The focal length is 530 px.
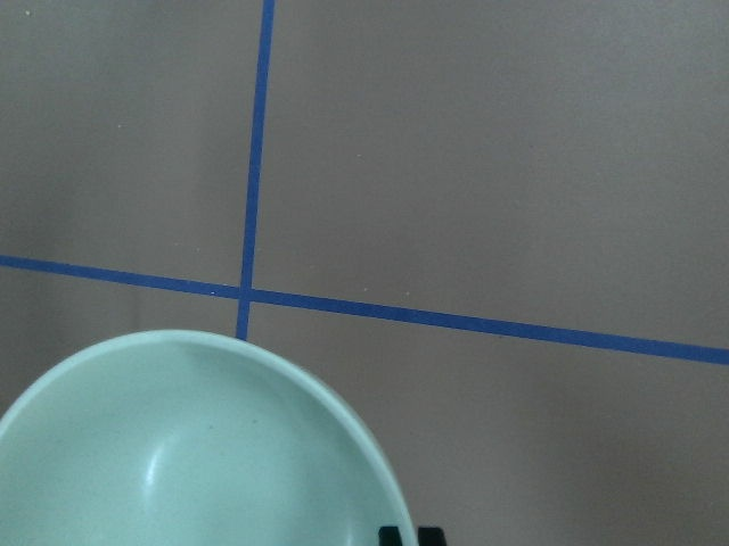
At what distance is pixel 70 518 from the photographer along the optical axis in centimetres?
18.0

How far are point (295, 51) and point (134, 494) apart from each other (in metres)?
0.34

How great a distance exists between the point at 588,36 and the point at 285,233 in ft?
0.84

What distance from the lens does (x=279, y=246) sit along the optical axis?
414 millimetres

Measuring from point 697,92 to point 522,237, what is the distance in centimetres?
14.2

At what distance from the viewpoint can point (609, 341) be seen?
0.35 metres

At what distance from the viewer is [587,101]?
35.4cm

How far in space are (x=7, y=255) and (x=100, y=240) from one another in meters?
0.11

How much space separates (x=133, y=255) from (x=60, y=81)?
17.6 cm

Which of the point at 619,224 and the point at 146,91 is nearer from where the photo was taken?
the point at 619,224

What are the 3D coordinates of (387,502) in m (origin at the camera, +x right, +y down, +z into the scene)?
(0.007, 0.073, 0.167)

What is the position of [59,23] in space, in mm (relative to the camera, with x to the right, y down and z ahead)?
(-275, -224, 471)

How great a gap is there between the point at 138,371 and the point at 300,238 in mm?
239

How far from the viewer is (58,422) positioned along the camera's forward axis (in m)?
0.18

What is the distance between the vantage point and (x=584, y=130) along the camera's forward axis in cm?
35.5

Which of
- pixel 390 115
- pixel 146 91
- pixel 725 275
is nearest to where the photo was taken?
pixel 725 275

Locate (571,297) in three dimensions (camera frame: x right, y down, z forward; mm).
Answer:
(140, 18, 356)

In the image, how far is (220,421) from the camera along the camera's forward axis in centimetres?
18.7

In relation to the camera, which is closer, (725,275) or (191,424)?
(191,424)

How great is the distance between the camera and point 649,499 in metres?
0.34

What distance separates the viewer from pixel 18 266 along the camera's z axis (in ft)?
1.58

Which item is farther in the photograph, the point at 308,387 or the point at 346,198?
the point at 346,198

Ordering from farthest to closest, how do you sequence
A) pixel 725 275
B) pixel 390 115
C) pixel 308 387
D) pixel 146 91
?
1. pixel 146 91
2. pixel 390 115
3. pixel 725 275
4. pixel 308 387
